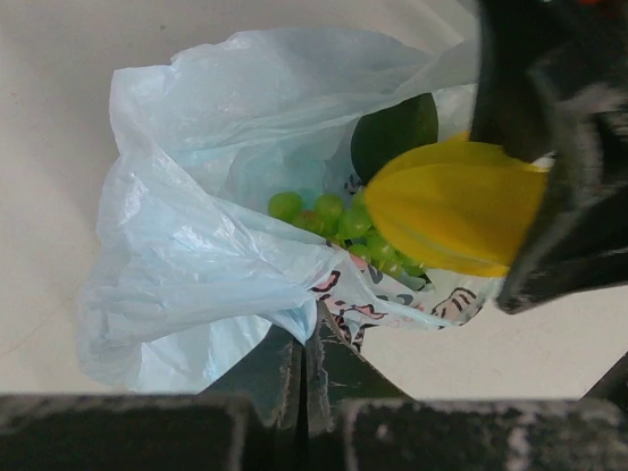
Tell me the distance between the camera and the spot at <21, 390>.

36.1 cm.

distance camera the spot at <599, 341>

35.1 cm.

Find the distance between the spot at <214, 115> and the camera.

24.1 cm.

